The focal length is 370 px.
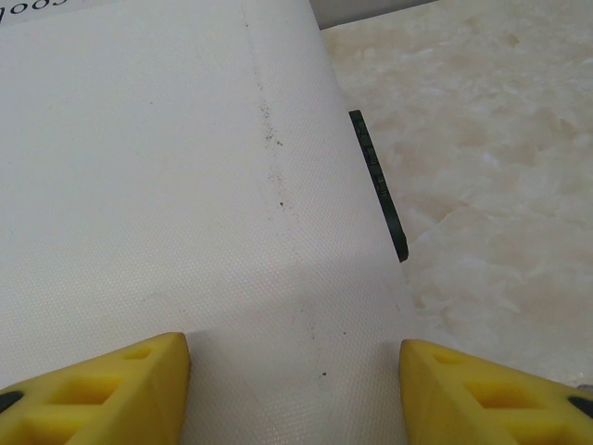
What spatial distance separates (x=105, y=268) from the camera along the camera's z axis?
0.363 ft

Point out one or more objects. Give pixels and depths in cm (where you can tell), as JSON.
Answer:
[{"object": "white shell", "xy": [139, 185], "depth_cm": 12.1}, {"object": "thin dark green strip", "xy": [378, 185]}]

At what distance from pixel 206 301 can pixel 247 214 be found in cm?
2.9

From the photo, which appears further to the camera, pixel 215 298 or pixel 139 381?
pixel 215 298

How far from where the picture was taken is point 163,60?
139 mm

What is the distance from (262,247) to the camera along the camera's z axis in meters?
0.110

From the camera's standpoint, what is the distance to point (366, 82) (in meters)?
0.382

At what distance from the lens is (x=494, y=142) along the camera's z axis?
13.06 inches

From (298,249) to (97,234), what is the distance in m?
0.064

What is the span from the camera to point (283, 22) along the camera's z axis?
0.474 feet

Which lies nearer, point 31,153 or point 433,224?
point 31,153

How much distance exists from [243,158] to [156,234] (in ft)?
0.122

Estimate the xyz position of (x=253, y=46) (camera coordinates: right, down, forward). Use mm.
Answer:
(-14, -68, 139)

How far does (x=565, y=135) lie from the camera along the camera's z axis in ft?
1.058

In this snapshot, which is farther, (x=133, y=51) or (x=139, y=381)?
(x=133, y=51)

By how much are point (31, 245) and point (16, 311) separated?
2.1cm

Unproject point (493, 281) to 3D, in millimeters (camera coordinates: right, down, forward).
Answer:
(161, 44, 287)

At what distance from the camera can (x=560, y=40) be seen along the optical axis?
361mm
